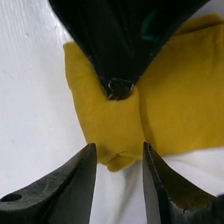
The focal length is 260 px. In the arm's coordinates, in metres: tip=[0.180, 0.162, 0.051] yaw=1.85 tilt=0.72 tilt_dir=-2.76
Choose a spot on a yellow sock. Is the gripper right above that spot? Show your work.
Yellow sock: pixel (208, 93)
Where the gripper would land: (120, 144)
Gap right in the image: about 0.057 m
Gap up in the image: about 0.031 m
Image right, in the arm's axes = (cos(yaw), sin(yaw)) = (cos(1.85), sin(1.85)) = (-0.276, 0.961)
Image up, in the arm's axes = (-sin(yaw), cos(yaw)) = (-0.961, -0.276)
Move = gap right * image right + gap up * image up = 0.057 * (-0.276, 0.961) + 0.031 * (-0.961, -0.276) = (-0.046, 0.046) m
Goal = tip + move = (0.180, 0.162) + (-0.046, 0.046) = (0.134, 0.208) m
Distance to move = sqrt((-0.046)^2 + 0.046^2) = 0.065 m
Lined up (within 0.02 m)? 0.065 >= 0.02, so no
